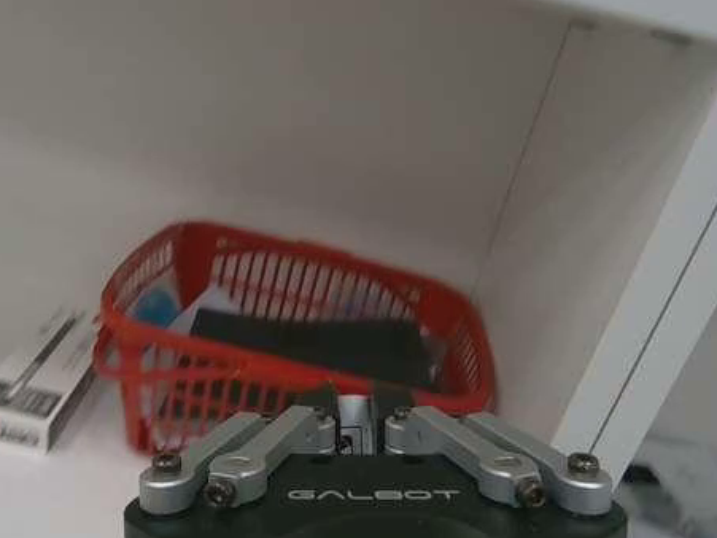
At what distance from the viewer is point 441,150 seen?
18.63 inches

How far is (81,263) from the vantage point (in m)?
0.535

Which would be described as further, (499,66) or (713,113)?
(499,66)

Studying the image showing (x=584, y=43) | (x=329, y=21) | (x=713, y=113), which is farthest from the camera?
(x=329, y=21)

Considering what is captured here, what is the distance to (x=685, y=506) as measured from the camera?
471 mm

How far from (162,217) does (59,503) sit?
0.775 ft

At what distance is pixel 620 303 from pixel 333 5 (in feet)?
0.967

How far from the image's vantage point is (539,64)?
444mm

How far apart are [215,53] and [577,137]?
0.263m

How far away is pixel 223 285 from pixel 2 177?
210 millimetres

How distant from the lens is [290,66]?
0.455 metres

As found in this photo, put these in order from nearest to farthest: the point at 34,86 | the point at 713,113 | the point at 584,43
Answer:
the point at 713,113 < the point at 584,43 < the point at 34,86

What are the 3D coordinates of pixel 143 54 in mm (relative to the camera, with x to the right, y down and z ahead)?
(-162, -162, 459)

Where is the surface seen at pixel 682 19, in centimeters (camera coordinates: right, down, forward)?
(10.9, -8.4, 21.3)

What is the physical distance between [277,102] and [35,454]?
0.968 feet

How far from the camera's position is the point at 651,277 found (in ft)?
0.824

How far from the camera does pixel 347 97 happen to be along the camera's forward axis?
462 millimetres

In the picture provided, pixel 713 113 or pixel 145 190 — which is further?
pixel 145 190

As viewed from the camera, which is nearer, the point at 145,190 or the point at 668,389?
the point at 668,389

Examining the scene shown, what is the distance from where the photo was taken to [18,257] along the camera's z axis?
538 millimetres

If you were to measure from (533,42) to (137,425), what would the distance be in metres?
0.372

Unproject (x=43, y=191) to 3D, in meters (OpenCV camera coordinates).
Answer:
(-0.265, -0.065, 0.511)

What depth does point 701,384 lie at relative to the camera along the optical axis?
21.61 inches
